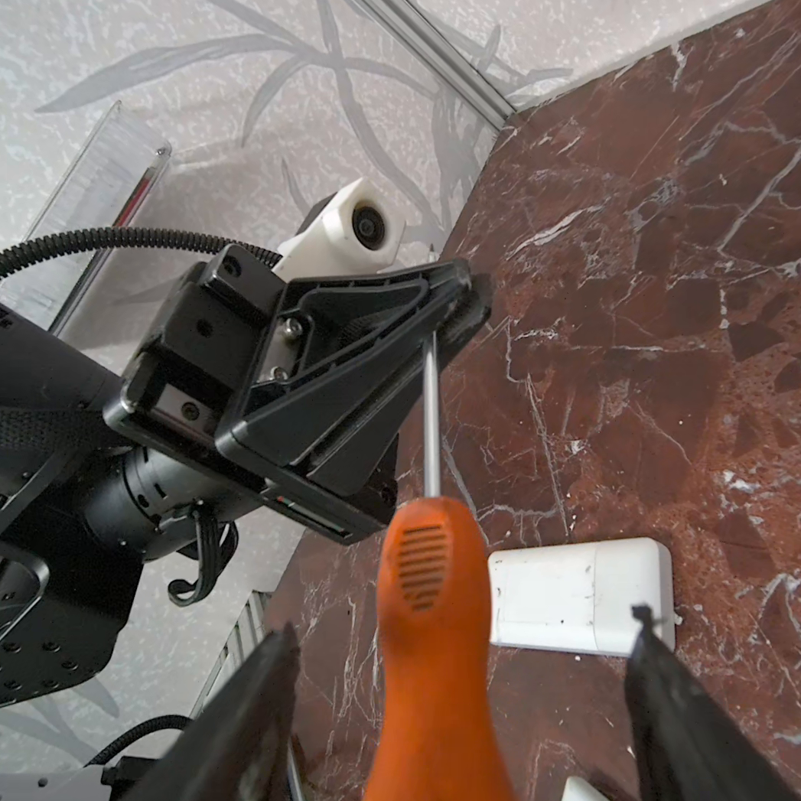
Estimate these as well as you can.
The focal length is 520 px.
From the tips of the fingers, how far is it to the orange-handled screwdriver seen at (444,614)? 1.5 cm
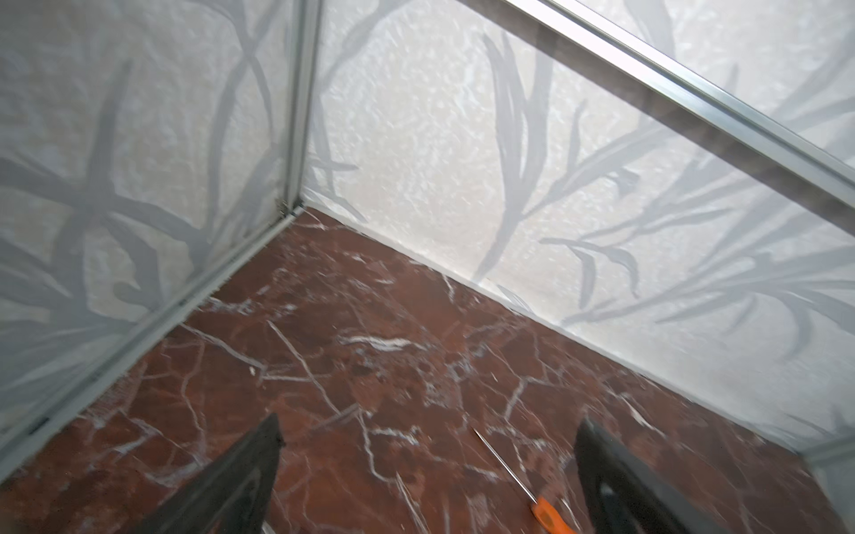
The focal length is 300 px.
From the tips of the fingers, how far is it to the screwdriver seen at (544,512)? 34.6 cm
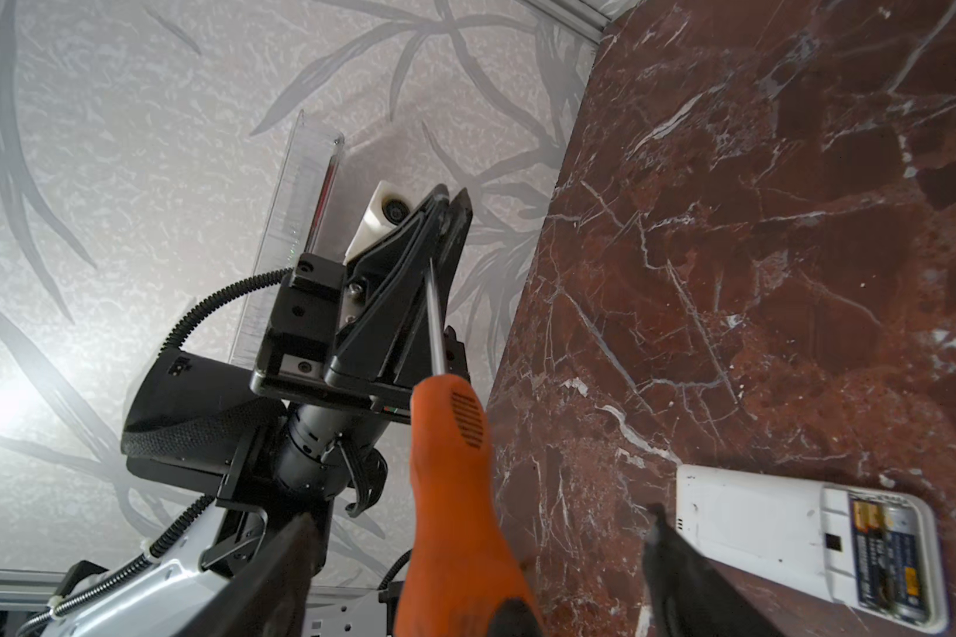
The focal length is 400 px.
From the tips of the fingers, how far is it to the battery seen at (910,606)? 22.6 cm
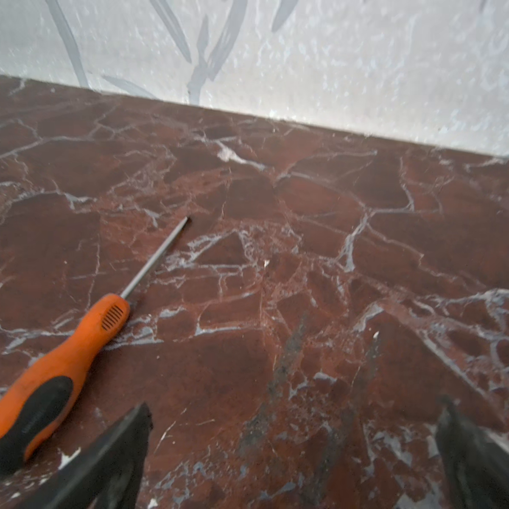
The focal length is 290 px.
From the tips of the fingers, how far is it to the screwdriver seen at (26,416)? 15.0 cm
